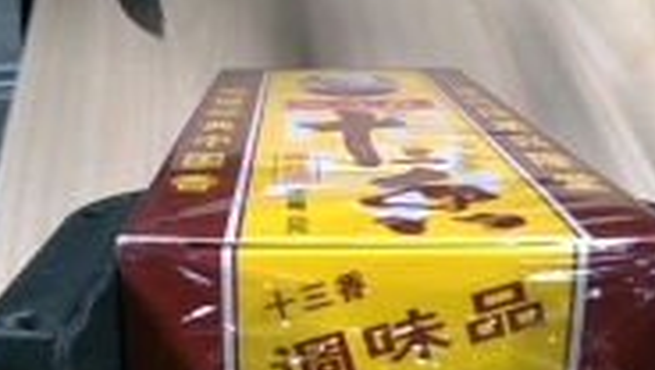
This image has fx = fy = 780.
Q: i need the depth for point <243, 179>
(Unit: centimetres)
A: About 9 cm.
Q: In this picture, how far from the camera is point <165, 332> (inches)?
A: Somewhere near 3 in.
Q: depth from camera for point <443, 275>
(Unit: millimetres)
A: Depth: 76 mm.
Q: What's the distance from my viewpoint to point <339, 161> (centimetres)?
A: Approximately 10 cm.
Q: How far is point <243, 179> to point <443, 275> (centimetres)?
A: I'd say 3 cm.
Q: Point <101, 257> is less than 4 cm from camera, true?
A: Nope.
